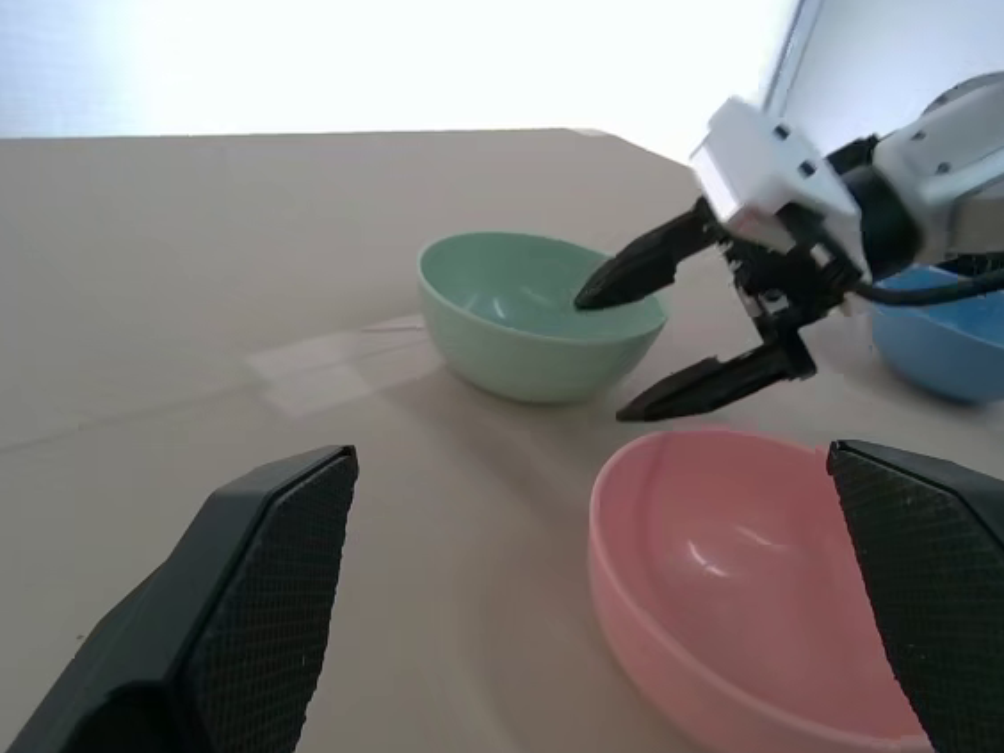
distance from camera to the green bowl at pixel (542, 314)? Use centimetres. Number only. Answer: 40
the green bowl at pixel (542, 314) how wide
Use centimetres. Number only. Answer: 12
